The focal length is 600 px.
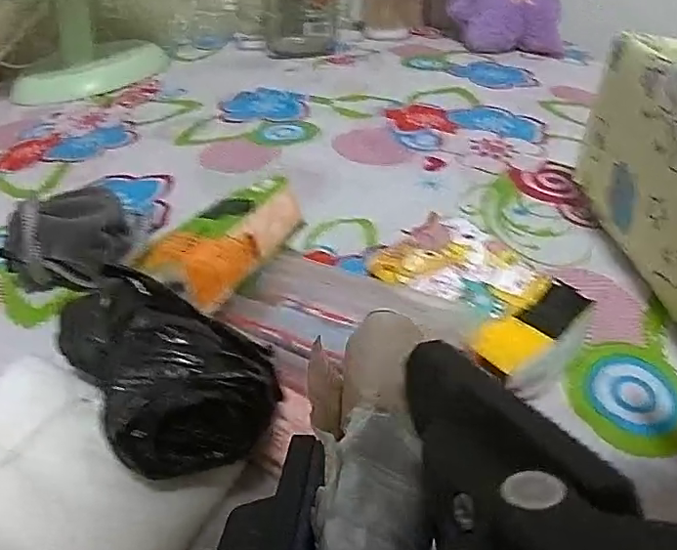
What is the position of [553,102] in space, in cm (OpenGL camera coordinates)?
(17.7, 14.5, -46.4)

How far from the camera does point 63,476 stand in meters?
0.143

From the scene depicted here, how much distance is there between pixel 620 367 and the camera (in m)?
0.208

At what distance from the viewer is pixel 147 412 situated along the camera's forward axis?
0.137 meters

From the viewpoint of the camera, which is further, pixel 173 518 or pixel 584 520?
pixel 173 518

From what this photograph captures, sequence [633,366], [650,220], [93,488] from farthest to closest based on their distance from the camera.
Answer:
[650,220]
[633,366]
[93,488]

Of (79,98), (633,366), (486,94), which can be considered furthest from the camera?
(79,98)

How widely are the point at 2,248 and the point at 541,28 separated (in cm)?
58.2

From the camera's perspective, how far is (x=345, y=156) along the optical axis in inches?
14.42

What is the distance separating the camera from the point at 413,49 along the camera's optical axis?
0.613 metres

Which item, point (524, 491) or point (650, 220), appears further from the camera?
point (650, 220)

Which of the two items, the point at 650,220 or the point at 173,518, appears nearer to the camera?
the point at 173,518

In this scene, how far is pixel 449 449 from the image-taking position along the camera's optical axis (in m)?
0.081

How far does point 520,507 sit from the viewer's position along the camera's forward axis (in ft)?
0.195

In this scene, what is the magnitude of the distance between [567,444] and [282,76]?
0.510m

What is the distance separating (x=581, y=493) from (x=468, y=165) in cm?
31.2

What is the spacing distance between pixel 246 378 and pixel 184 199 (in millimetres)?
201

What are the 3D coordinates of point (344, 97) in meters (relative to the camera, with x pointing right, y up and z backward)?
(0.004, 0.143, -0.469)

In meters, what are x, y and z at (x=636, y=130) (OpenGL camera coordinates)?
(0.130, 0.065, -0.237)

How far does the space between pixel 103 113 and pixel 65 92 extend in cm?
8.2

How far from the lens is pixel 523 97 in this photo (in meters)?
0.475

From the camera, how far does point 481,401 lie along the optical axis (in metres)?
0.083

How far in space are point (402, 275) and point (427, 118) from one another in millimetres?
241
